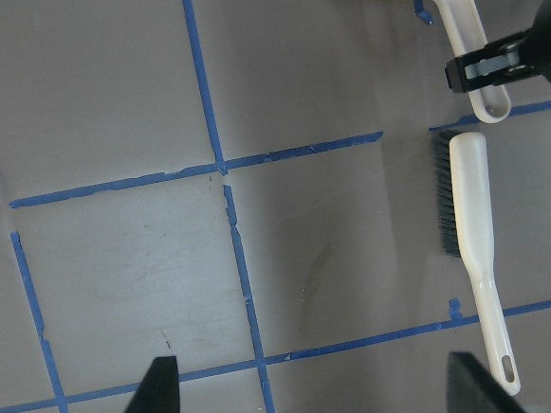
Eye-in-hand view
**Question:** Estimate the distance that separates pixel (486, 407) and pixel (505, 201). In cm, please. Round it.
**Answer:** 45

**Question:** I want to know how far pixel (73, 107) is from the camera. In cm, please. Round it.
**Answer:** 47

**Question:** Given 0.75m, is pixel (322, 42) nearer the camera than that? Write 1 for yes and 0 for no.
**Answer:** 1

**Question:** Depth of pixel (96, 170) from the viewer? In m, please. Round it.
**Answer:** 0.48

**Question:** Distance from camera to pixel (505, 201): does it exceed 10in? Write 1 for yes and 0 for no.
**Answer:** 1

